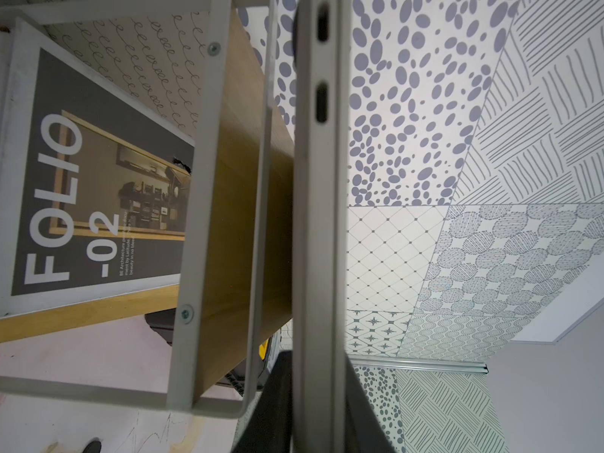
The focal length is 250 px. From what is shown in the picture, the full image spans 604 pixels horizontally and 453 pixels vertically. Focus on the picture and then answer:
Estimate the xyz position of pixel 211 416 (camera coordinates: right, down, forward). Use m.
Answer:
(-0.040, 0.078, 0.115)

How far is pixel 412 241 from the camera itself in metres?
0.559

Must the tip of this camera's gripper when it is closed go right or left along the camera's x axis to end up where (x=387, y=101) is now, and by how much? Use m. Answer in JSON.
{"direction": "right", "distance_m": 0.123}

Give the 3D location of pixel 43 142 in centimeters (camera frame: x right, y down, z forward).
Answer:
(-17.1, -5.2, 17.4)

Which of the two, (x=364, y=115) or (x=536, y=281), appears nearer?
(x=364, y=115)

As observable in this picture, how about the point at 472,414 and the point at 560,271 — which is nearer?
the point at 560,271

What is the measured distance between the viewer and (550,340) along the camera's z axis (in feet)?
3.117

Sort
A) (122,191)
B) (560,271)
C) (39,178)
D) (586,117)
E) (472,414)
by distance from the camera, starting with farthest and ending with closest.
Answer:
(472,414) > (560,271) > (586,117) > (122,191) > (39,178)

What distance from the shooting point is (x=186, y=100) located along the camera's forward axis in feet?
1.328

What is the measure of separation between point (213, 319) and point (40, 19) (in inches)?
8.72

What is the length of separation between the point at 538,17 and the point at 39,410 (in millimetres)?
773

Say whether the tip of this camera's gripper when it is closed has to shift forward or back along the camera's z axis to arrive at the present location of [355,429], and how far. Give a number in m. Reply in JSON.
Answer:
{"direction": "back", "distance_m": 0.039}

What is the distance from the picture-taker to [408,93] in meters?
0.356

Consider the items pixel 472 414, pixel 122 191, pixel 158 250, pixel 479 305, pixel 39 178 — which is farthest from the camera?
pixel 472 414

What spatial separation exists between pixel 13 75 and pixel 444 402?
4.159ft

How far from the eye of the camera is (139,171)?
250 millimetres

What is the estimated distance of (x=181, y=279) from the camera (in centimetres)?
12.4

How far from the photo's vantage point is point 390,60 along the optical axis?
33.1cm

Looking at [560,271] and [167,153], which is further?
[560,271]

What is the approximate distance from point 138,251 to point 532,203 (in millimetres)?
621

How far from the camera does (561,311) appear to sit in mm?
813

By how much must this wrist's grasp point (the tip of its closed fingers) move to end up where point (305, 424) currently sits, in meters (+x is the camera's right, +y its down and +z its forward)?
(-0.004, -0.007, -0.039)

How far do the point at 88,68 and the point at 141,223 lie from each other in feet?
0.406

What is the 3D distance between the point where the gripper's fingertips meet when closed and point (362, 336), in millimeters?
930

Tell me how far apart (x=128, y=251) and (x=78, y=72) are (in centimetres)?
13.7

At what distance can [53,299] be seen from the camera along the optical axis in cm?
18.2

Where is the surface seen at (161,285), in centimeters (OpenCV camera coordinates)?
(-15.0, 5.9, 28.2)
